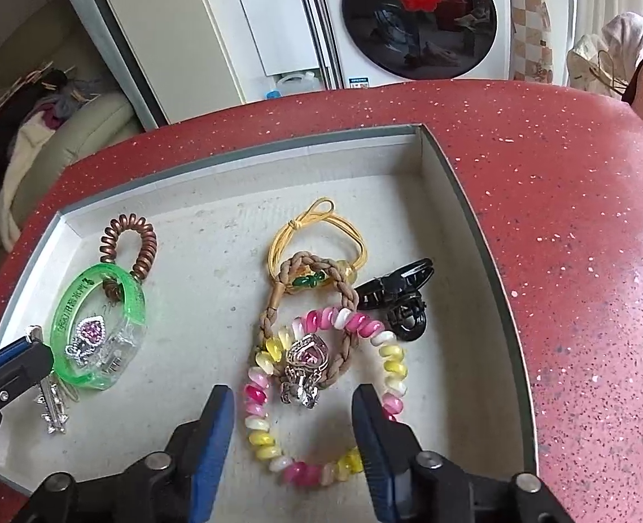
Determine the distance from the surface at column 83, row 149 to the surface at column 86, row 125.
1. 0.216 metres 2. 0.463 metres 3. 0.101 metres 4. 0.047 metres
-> 3
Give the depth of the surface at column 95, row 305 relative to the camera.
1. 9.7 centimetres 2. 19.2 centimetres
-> 2
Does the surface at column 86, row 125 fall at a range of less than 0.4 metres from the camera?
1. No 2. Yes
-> 1
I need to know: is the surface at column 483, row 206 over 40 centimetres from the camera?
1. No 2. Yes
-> 1
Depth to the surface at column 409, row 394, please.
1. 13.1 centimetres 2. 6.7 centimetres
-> 1
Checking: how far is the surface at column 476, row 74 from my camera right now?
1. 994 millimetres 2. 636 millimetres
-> 1
